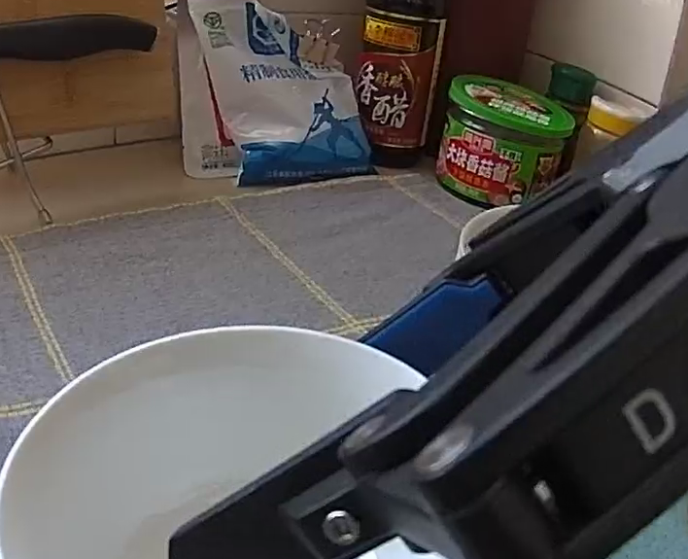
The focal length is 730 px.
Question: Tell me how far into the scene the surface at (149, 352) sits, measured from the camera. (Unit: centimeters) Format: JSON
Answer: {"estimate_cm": 18.4}

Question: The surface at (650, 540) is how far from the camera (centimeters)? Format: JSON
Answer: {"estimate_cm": 27.5}

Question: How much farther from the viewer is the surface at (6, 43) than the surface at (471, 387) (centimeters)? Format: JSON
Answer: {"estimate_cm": 30.1}

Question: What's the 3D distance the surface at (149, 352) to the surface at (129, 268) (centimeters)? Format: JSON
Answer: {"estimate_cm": 22.3}

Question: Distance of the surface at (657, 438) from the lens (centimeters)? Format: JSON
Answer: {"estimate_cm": 6.5}

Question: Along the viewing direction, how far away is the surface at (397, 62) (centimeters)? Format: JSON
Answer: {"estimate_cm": 55.4}

